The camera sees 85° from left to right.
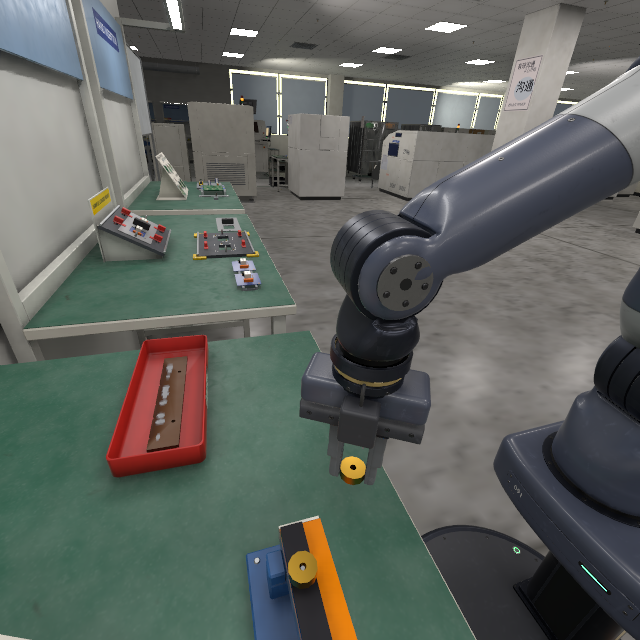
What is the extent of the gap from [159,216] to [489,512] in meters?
2.113

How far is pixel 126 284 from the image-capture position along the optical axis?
109.1 cm

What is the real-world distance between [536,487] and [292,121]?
26.199 feet

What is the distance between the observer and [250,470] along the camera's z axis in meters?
0.519

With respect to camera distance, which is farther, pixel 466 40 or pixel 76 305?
pixel 466 40

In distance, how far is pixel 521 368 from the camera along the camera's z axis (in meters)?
2.268

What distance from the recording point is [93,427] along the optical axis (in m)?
0.578

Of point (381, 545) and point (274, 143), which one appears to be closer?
point (381, 545)

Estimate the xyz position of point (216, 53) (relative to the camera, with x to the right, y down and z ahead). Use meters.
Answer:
(-3.086, -7.946, 10.365)

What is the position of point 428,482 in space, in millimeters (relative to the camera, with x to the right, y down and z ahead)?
(465, 696, 1489)

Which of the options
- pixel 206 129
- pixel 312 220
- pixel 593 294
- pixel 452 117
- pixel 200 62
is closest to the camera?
pixel 593 294

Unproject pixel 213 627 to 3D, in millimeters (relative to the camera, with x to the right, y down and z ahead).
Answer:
(-109, 314, 355)

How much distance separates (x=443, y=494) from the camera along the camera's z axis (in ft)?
4.730

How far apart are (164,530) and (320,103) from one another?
1582.3 centimetres

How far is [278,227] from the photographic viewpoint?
5.237 meters

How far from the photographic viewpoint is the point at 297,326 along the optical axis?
8.599 feet

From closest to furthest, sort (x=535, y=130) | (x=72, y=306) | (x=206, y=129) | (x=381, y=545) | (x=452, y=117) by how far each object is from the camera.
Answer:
(x=535, y=130), (x=381, y=545), (x=72, y=306), (x=206, y=129), (x=452, y=117)

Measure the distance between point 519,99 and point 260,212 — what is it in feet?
16.474

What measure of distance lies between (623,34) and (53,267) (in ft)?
33.549

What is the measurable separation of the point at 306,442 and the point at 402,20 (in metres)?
8.491

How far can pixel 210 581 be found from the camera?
39.0 cm

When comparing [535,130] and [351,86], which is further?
[351,86]

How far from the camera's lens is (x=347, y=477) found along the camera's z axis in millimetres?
359
